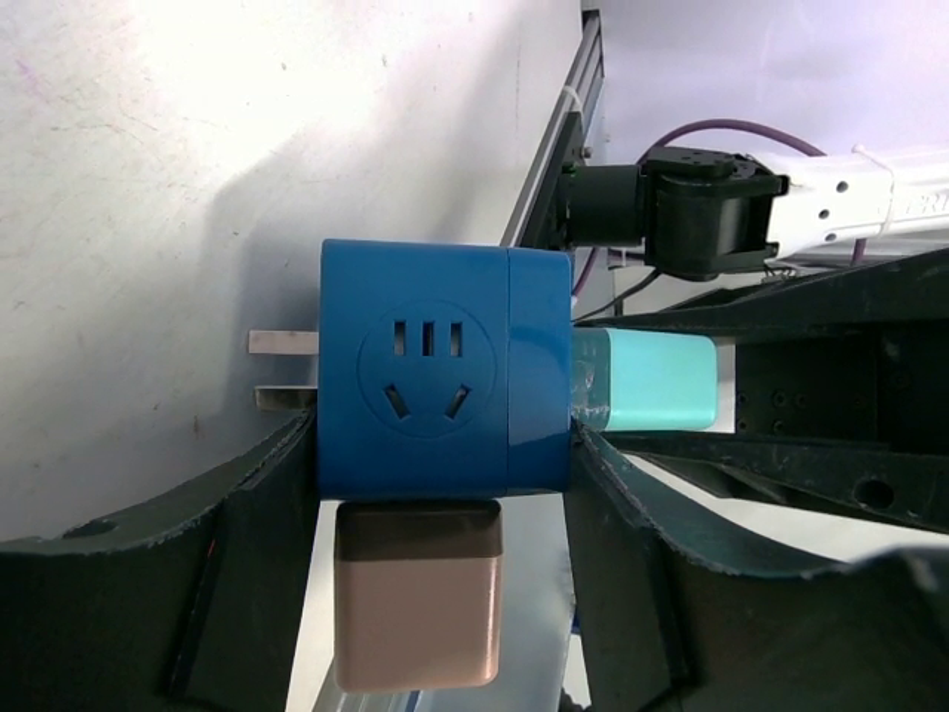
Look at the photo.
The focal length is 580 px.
required jaw opening for the blue cube socket adapter @ column 442, row 401 - 56mm
distant one of the teal plug, the blue cube socket adapter @ column 442, row 401 - the teal plug
